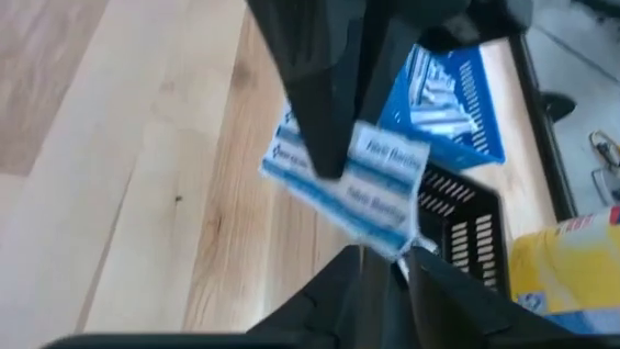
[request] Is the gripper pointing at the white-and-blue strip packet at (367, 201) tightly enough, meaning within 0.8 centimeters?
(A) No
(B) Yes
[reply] (A)
